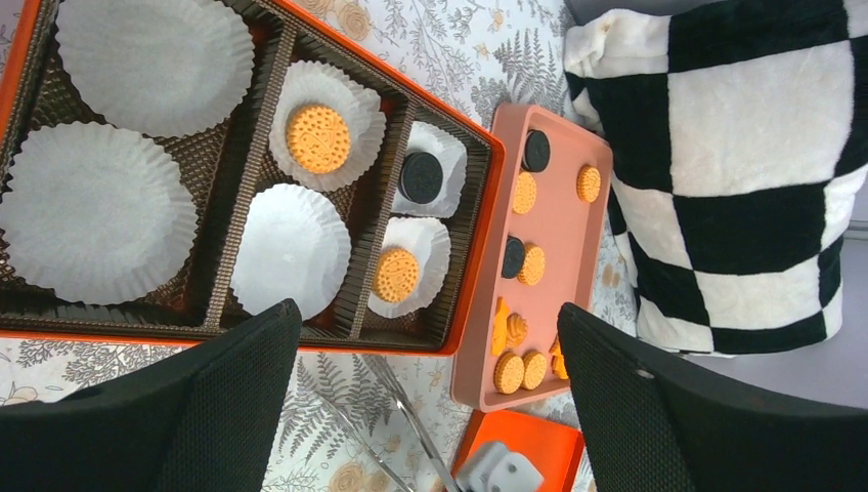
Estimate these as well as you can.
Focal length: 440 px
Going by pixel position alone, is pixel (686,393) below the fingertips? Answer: Yes
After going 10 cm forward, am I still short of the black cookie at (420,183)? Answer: Yes
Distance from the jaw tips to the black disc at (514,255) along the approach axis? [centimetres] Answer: 22.4
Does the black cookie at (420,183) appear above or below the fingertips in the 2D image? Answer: Above
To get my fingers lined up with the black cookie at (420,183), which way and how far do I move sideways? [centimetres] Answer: left by 1.2
